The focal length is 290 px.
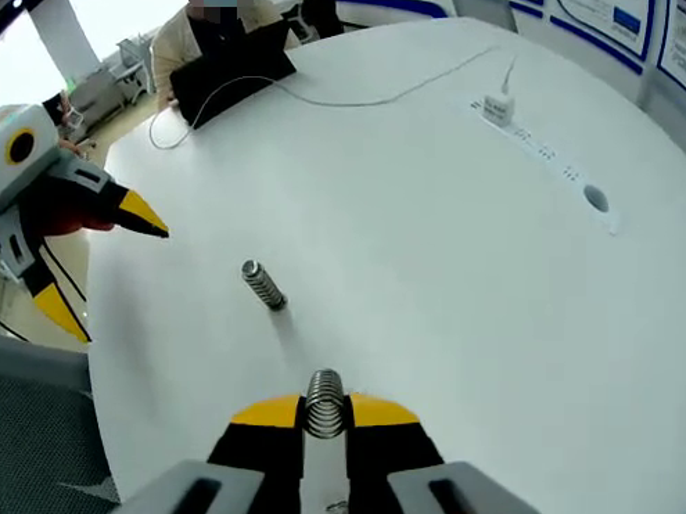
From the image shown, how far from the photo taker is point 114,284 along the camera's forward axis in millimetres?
266

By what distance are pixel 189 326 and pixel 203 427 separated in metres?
0.09

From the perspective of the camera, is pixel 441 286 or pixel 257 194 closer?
pixel 441 286

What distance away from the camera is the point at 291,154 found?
0.33 m

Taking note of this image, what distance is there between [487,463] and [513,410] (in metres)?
0.04

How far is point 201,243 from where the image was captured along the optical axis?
276mm

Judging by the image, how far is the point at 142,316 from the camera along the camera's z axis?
23.8 cm

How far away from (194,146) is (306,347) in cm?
36.1

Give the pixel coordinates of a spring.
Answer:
[323,403]

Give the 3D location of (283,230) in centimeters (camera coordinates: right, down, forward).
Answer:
(-5.6, -2.5, 26.9)

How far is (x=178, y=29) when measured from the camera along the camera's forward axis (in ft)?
1.74

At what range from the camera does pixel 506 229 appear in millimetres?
238

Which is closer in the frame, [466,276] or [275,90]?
[466,276]

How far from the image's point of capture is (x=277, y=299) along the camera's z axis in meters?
0.22

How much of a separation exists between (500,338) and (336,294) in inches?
5.26

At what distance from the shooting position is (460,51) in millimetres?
476

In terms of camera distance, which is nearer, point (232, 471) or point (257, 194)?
point (232, 471)

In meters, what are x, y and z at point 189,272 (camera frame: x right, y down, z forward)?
(-0.151, 0.015, 0.259)
